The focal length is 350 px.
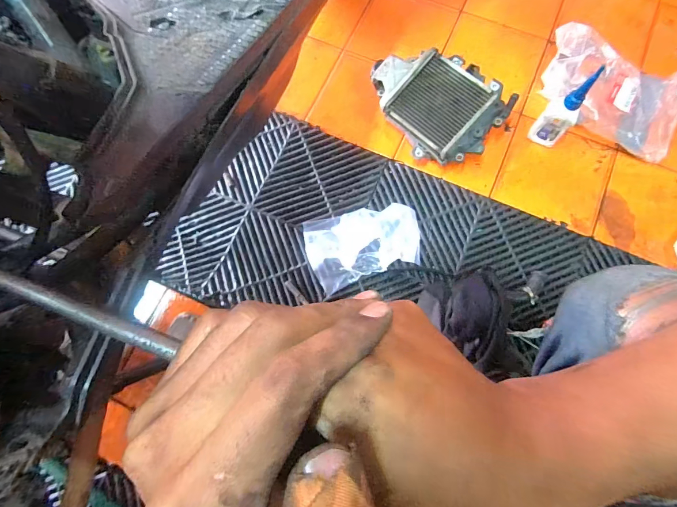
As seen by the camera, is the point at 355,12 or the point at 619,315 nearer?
the point at 619,315

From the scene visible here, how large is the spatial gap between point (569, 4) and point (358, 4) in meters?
0.482

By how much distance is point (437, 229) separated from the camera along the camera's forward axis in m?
0.648

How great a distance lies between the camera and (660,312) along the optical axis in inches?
7.53

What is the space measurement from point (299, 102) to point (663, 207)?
74.0 centimetres

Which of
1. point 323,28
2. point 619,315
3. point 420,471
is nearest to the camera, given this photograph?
point 420,471

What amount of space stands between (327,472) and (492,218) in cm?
63.7

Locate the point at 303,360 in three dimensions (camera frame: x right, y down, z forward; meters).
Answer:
(-0.010, 0.031, 0.102)

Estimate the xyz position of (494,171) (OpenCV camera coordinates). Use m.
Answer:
(0.309, -0.162, 0.659)

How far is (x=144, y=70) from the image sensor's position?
26.1cm

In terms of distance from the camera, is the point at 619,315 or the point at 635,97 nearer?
the point at 619,315

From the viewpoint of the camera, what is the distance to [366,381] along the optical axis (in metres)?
0.110

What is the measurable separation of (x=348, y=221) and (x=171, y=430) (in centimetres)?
55.4

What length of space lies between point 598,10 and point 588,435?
98.4 cm

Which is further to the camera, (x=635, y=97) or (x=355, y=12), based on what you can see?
(x=355, y=12)

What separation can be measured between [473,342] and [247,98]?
0.441m

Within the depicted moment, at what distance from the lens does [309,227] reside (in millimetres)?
663

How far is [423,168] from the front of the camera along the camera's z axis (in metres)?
0.667

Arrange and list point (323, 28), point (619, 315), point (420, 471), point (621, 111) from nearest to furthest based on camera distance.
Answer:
point (420, 471)
point (619, 315)
point (621, 111)
point (323, 28)

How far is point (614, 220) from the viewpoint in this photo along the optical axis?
0.614 metres

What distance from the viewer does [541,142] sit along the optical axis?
2.117ft

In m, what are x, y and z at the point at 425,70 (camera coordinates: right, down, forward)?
(0.160, -0.335, 0.613)

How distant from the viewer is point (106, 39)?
271mm
